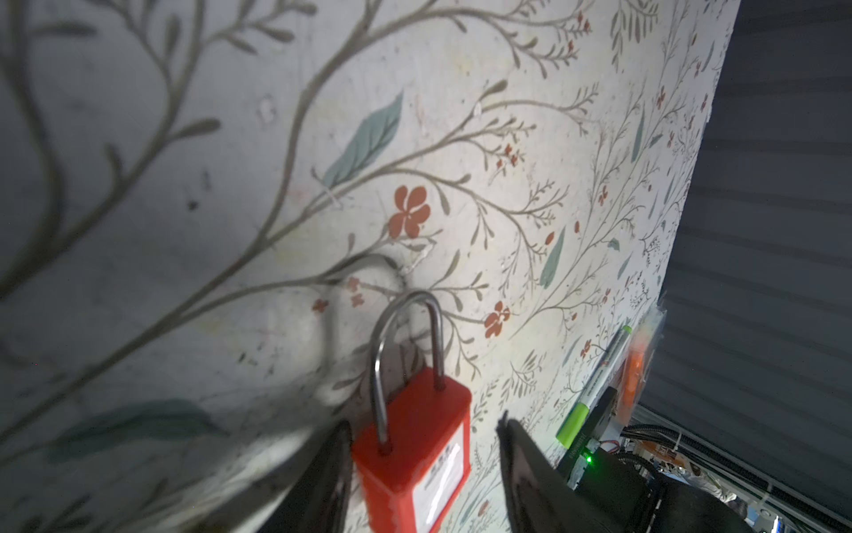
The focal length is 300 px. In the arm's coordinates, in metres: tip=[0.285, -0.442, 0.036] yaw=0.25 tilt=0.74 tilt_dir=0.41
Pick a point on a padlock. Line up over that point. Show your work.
Padlock: pixel (412, 469)
Going straight down, the gripper lands at: (420, 437)
Error right in the image ≈ -0.006 m
Error up in the image ≈ -0.004 m
Image right, in the arm's axes = (cos(yaw), sin(yaw)) = (cos(0.25), sin(0.25)) = (0.969, 0.247)
Image up, in the arm's axes = (-sin(yaw), cos(yaw)) = (-0.247, 0.969)
Move = error right × image right + error up × image up = -0.006 × (0.969, 0.247) + (-0.004) × (-0.247, 0.969) = (-0.005, -0.005) m
New position = tip + move = (0.285, -0.442) + (-0.005, -0.005) = (0.280, -0.447) m
Length of the move = √((-0.005)² + (-0.005)²) = 0.007 m
Lined up before moving (within 0.02 m)? 0.007 < 0.02, so yes
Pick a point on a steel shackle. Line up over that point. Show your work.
Steel shackle: pixel (412, 296)
Going straight down, the gripper lands at: (420, 437)
Error right in the image ≈ 0.007 m (as if seen from straight overhead; perspective puts the point's pixel left of the landing spot)
Error up in the image ≈ 0.040 m
Image right, in the arm's axes = (cos(yaw), sin(yaw)) = (cos(0.25), sin(0.25)) = (0.969, 0.247)
Image up, in the arm's axes = (-sin(yaw), cos(yaw)) = (-0.247, 0.969)
Move = error right × image right + error up × image up = 0.007 × (0.969, 0.247) + 0.040 × (-0.247, 0.969) = (-0.003, 0.040) m
New position = tip + move = (0.285, -0.442) + (-0.003, 0.040) = (0.282, -0.402) m
Length of the move = √((-0.003)² + 0.040²) = 0.040 m
Lined up before moving (within 0.02 m)? 0.040 ≥ 0.02, so no
